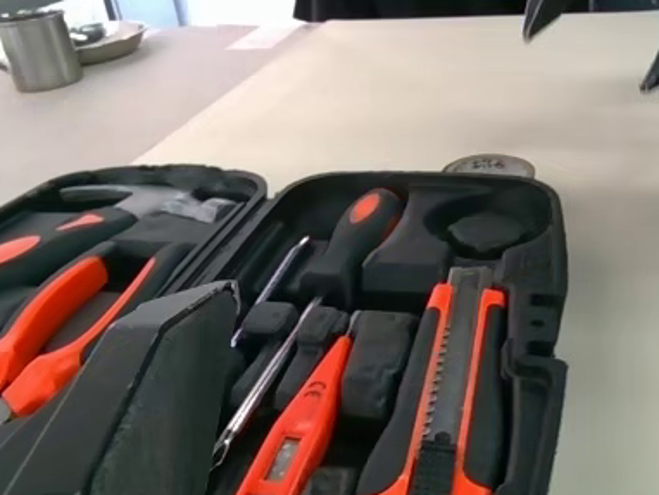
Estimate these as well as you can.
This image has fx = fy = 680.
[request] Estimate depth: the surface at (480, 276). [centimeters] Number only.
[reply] 26.7
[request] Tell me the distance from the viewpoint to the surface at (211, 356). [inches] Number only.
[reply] 3.6
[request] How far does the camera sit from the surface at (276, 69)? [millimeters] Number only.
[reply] 683
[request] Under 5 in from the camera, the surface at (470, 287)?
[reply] No
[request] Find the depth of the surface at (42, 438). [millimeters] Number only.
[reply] 66
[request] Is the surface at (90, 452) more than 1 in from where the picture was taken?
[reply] Yes
